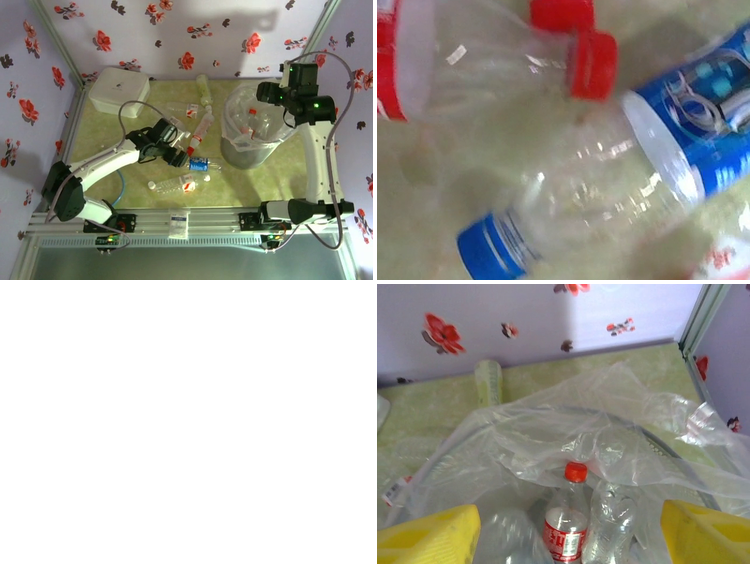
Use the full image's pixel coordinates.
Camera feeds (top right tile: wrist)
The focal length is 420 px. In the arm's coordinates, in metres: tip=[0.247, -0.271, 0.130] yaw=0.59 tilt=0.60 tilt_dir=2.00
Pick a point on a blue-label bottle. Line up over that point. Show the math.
Blue-label bottle: at (732, 99)
Spot straight below the gripper: (540, 210)
Offset right in the picture: about 0.071 m
Offset up in the picture: about 0.048 m
Picture right, in the arm's axes = (cos(yaw), sin(yaw)) = (cos(0.59), sin(0.59)) = (0.831, 0.556)
Picture up, in the arm's axes = (-sin(yaw), cos(yaw)) = (-0.556, 0.831)
Move = offset right * picture right + offset up * picture up = 0.071 * (0.831, 0.556) + 0.048 * (-0.556, 0.831) = (0.032, 0.079) m
New position = tip + move = (0.247, -0.271) + (0.032, 0.079) = (0.279, -0.192) m
Distance to move = sqrt(0.032^2 + 0.079^2) = 0.085 m
Lined up already (within 0.02 m)? 0.085 >= 0.02, so no
